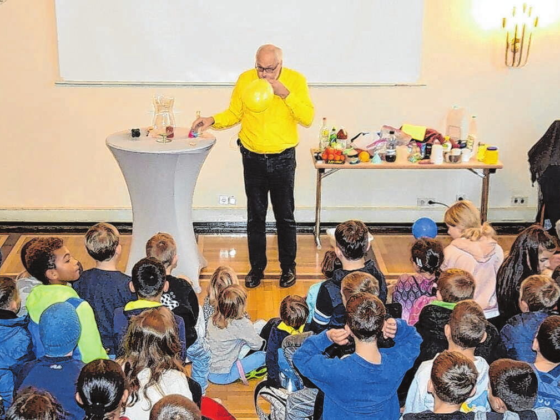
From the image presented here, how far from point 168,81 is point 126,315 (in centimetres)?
317

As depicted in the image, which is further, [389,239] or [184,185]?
[389,239]

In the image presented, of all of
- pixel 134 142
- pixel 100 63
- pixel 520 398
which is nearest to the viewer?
pixel 520 398

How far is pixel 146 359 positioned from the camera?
278 cm

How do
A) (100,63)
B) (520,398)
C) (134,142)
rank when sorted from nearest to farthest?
(520,398), (134,142), (100,63)

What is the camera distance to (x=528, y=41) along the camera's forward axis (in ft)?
19.6

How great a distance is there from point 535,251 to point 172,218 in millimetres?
2341

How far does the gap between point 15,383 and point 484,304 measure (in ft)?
8.05

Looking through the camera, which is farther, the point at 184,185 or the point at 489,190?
the point at 489,190

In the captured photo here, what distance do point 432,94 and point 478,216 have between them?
2.08 metres

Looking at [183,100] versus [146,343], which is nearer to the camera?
[146,343]

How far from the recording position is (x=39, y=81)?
6046mm

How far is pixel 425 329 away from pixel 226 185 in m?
3.38

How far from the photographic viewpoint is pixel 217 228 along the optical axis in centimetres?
641

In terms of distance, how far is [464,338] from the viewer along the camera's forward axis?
2.93 metres

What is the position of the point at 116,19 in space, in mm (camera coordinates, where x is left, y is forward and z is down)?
(1313, 5865, -1527)

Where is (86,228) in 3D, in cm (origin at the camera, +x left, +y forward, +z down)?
(169, 638, 16)

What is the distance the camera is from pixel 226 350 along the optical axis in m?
3.89

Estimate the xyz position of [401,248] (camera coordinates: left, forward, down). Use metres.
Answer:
(-1.00, 6.08, 0.32)

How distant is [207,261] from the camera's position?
576 centimetres

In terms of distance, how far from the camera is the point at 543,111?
6.25 metres

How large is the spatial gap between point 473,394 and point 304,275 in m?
2.74

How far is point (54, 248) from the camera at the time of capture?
345 cm
